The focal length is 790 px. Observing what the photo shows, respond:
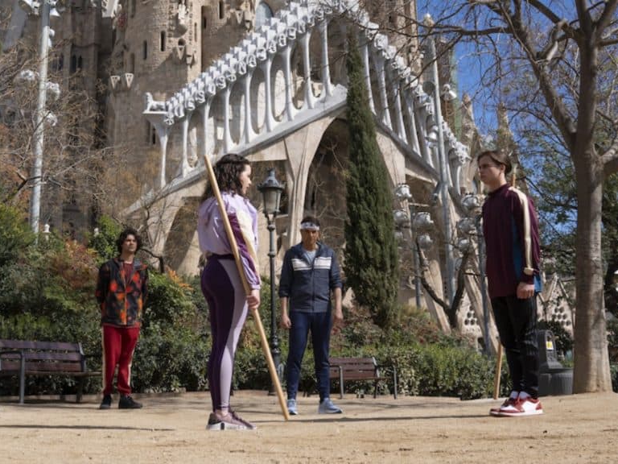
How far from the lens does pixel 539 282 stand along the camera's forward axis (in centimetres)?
534

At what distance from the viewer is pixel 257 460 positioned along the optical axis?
3.24 m

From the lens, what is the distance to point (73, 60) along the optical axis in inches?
1507

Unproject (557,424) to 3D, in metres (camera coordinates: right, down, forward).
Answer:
(1.42, 1.10, 4.61)

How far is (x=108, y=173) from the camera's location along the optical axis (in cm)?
2320

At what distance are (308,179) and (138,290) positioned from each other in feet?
84.7

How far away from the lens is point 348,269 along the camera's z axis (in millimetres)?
20547

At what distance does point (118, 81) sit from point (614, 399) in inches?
1148

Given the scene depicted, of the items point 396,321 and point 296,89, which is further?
point 296,89

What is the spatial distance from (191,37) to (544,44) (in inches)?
954

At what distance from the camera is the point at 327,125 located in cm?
3001

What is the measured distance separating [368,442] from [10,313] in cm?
1006

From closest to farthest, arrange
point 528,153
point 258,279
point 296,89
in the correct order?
1. point 258,279
2. point 528,153
3. point 296,89

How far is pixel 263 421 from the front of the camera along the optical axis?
5.45m

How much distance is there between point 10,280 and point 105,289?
611 cm

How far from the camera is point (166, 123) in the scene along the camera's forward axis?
27.4 metres

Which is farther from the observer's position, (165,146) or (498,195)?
(165,146)

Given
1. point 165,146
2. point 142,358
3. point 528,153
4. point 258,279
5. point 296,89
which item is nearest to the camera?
point 258,279

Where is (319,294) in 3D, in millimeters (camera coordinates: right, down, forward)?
(81, 510, 6505)

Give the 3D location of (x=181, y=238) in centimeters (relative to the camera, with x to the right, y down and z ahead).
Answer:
(-454, 24, 2809)

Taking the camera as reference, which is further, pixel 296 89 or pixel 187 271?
pixel 296 89

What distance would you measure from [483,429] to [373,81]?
28.0m

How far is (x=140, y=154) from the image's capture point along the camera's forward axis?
99.1ft
